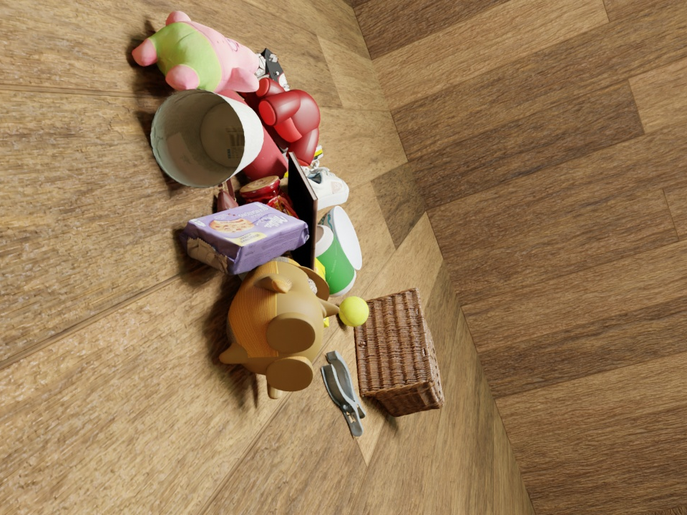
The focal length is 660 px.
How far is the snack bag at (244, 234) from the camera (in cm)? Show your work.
Opposite edges: (187, 254), (305, 223)
Actual size ≈ 17.6 cm
Apparent size = sqrt((305 - 187)^2 + (254 - 223)^2) = 122 px
Distance from the camera = focal length * actual size / apparent size = 660 * 17.6 / 122 = 95.2 cm
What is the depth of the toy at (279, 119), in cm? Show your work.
Opposite edges: (259, 79), (314, 157)
Actual size ≈ 17.6 cm
Apparent size = sqrt((314 - 259)^2 + (157 - 79)^2) = 95 px
Distance from the camera = focal length * actual size / apparent size = 660 * 17.6 / 95 = 122.3 cm
